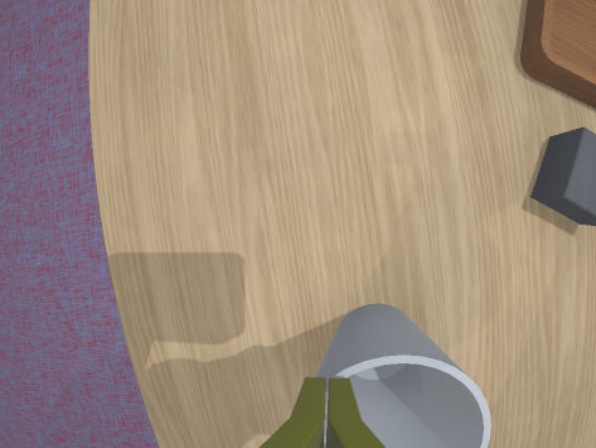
Query: How far is the cube at (x=584, y=178) from where the picture was taken?
Result: 163 mm
Query: Check whether the distance from the camera to the cup at (x=410, y=398) is below 91 mm. Yes or no?
Result: No
Query: What's the distance to the spot at (x=494, y=18) from the camera position?
Result: 203 mm
Query: farther from camera: the spot at (x=149, y=82) or the spot at (x=571, y=187)?
Result: The spot at (x=149, y=82)
Query: From the viewpoint of this shot, is the spot at (x=587, y=234) under 300 mm away? Yes or no?
Result: Yes
Query: At what distance from the camera does the spot at (x=391, y=201) appear?
Result: 219 mm
Query: Let me check the distance from the cube at (x=584, y=178) to the cup at (x=410, y=398).
Result: 152 mm
Query: From the camera, how far is the spot at (x=183, y=224)?
Result: 235 mm
